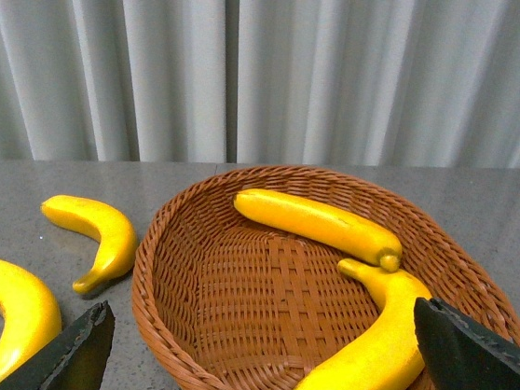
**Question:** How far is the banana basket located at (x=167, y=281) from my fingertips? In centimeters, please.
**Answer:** The banana basket located at (x=167, y=281) lies roughly 20.8 centimeters from the fingertips.

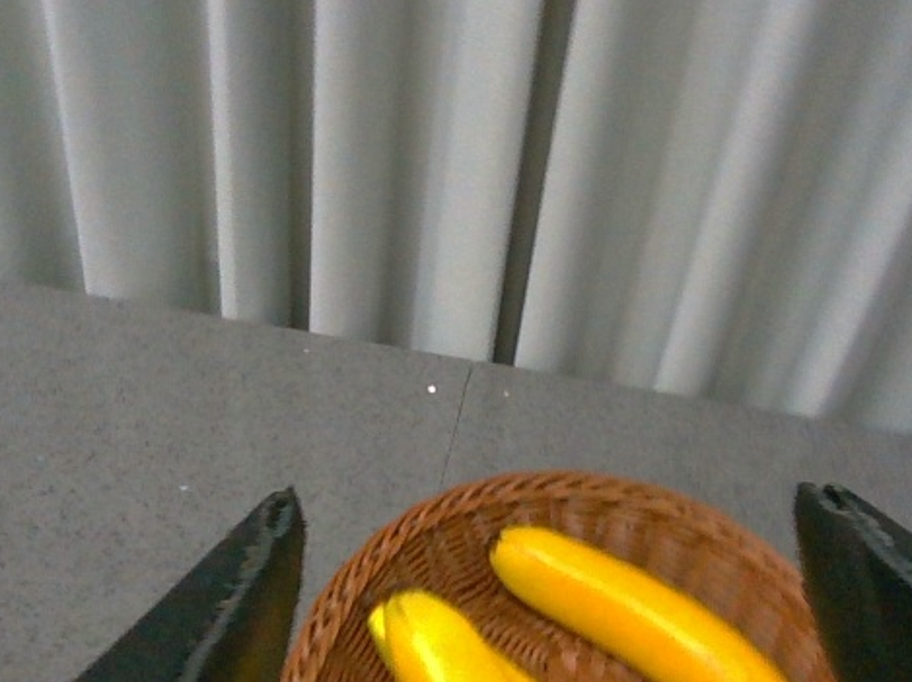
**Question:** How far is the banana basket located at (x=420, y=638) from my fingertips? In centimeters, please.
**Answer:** The banana basket located at (x=420, y=638) lies roughly 22.6 centimeters from the fingertips.

